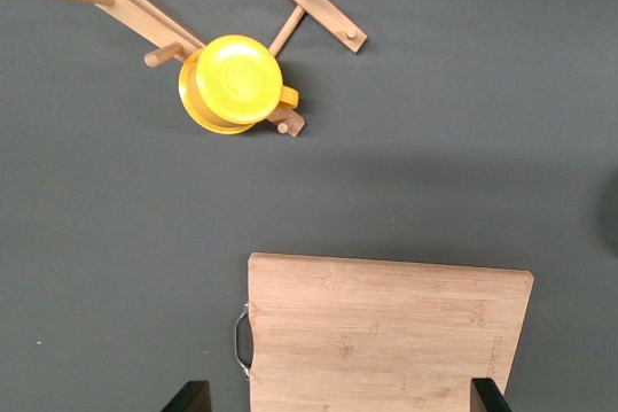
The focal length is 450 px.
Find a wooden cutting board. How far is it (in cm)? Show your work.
Position in the image: (365, 343)
Endpoints: (253, 336), (513, 352)
Apparent span = sqrt((513 - 253)^2 + (352 - 336)^2) = 260 px
Actual span ≈ 32.4 cm
Depth = focal length * actual span / apparent span = 450 * 32.4 / 260 = 56.1 cm
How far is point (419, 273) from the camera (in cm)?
51.6
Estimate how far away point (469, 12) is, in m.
0.427
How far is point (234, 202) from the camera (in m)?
0.488
